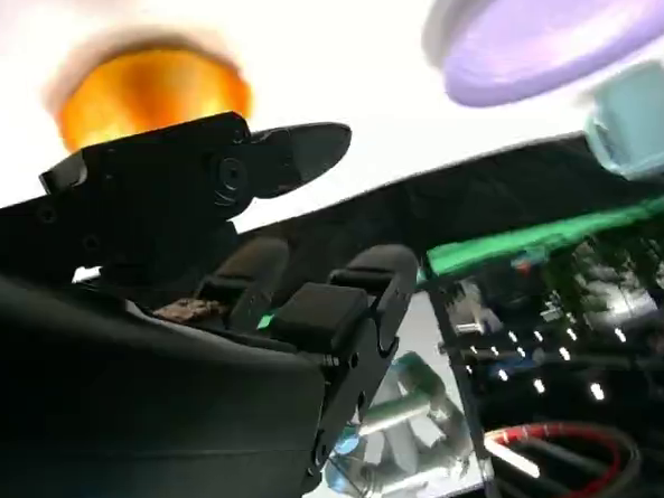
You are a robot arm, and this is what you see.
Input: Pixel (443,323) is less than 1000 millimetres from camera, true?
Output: Yep
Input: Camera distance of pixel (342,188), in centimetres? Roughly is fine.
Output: 49 centimetres
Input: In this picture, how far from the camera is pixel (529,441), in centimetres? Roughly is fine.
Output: 442 centimetres
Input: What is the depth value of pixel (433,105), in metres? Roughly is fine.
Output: 0.36 metres
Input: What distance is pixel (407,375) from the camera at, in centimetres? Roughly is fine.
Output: 142 centimetres
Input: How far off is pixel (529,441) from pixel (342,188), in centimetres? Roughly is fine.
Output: 486 centimetres
